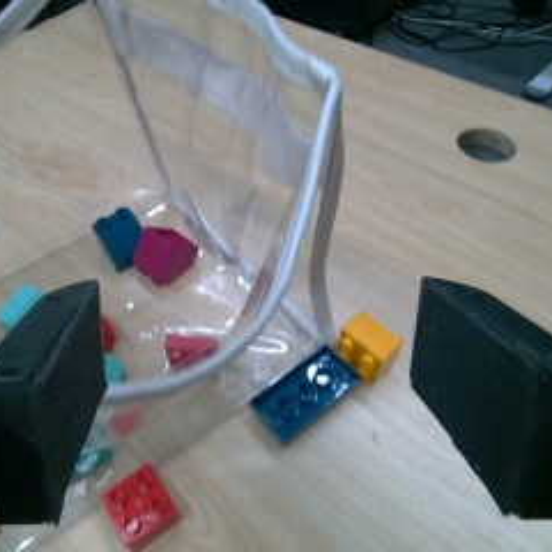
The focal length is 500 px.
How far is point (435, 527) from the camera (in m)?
0.261
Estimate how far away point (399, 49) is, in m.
1.764
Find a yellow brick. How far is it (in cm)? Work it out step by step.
Location: (366, 346)
Edges: (345, 325), (388, 364)
Size in the image = √((388 - 345)² + (364 - 325)²) = 58 px
Real size ≈ 3.3 cm
Distance = focal length · real size / size in the image = 500 · 3.3 / 58 = 28.4 cm
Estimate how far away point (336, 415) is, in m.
0.303
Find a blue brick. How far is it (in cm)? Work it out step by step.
Location: (302, 396)
Edges: (290, 372), (323, 414)
Size in the image = √((323 - 290)² + (414 - 372)²) = 53 px
Real size ≈ 3.2 cm
Distance = focal length · real size / size in the image = 500 · 3.2 / 53 = 30.2 cm
